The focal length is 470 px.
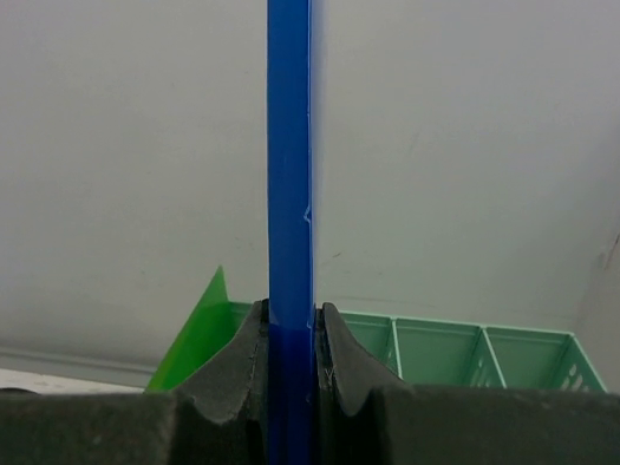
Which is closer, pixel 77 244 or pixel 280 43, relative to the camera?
pixel 280 43

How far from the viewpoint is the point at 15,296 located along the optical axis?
0.68m

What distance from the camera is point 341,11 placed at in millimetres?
468

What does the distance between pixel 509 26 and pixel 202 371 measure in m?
0.49

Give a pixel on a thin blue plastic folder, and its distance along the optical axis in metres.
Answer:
(291, 133), 0.100 metres

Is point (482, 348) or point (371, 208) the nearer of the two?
point (482, 348)

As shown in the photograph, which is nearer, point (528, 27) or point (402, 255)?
point (528, 27)

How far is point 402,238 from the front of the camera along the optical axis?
1.924 feet

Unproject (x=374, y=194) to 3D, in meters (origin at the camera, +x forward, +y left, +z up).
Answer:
(0.560, -0.077, 0.046)

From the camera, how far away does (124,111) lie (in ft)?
1.74

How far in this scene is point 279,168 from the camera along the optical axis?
10.1 cm

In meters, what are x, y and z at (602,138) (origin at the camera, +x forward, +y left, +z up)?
(0.512, -0.319, 0.102)

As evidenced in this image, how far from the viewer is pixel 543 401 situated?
34 millimetres

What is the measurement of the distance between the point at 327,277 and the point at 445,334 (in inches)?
8.93

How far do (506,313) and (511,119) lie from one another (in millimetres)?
263

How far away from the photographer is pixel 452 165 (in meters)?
0.54

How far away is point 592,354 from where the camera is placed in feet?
1.97

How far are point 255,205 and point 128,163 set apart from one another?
164mm
